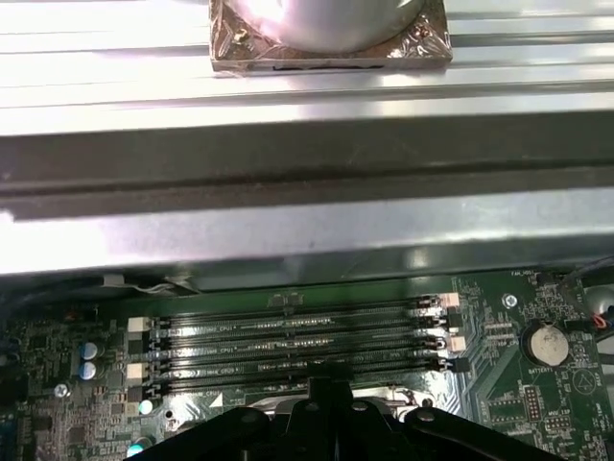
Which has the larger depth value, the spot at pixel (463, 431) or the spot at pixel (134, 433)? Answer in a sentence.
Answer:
The spot at pixel (134, 433) is the farther one.
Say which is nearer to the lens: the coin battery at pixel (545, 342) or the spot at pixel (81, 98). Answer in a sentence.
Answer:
That would be the coin battery at pixel (545, 342).
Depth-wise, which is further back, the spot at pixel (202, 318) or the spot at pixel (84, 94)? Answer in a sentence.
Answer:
The more distant is the spot at pixel (84, 94).
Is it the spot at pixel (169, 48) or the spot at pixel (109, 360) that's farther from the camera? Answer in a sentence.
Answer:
The more distant is the spot at pixel (169, 48).
